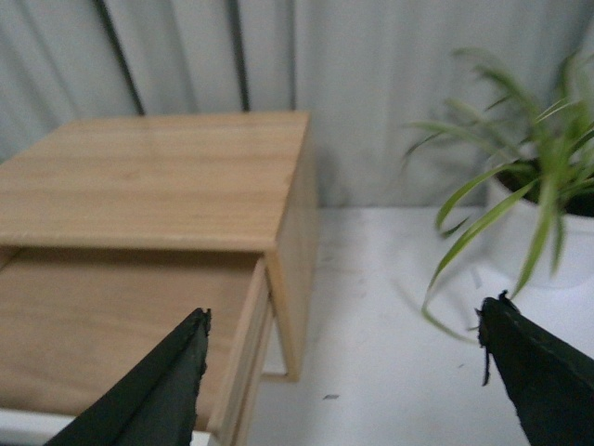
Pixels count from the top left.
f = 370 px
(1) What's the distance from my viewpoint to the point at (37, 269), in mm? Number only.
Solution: 405
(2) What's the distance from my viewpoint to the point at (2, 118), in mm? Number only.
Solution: 603
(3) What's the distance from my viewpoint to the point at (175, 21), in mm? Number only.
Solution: 467
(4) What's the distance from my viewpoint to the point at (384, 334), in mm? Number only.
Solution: 460
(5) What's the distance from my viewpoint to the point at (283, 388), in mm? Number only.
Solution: 410
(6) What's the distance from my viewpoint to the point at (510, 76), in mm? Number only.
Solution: 489
